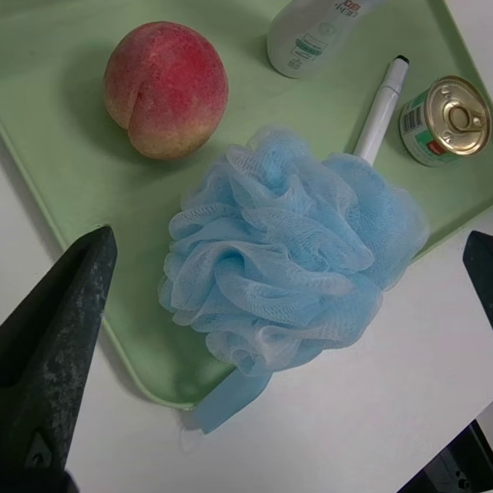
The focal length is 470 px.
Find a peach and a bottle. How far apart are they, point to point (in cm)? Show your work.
Peach: at (163, 74), depth ≈ 23.6 cm
Bottle: at (312, 25), depth ≈ 29.5 cm
Gap across the image ≈ 9.9 cm
Depth gap = 29.5 - 23.6 = 5.9 cm
Straight-line distance = √(gap across the image² + depth gap²) = √(9.9² + 5.9²) = 11.5 cm
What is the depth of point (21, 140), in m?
0.28
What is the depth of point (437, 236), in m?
0.39
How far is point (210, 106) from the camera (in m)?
0.26
